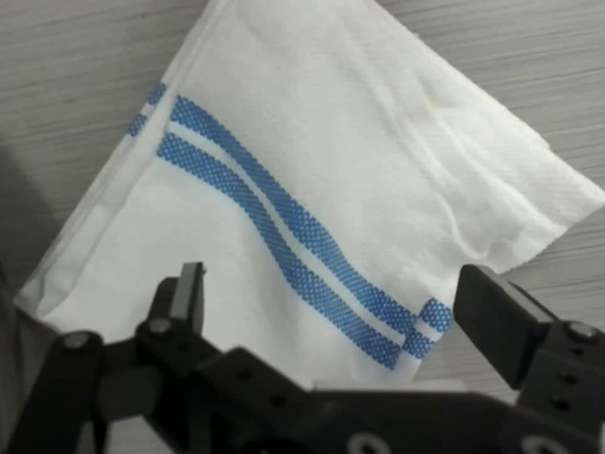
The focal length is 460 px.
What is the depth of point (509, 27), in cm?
17.0
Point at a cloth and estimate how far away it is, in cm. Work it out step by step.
Location: (320, 168)
Opposite edges: (138, 116), (451, 320)
Apparent size = √((451 − 138)² + (320 − 116)²) = 374 px
Physical size ≈ 14.8 cm
Depth = focal length × physical size ÷ apparent size = 460 × 14.8 ÷ 374 = 18.2 cm
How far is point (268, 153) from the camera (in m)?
0.18
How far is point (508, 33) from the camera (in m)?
0.17
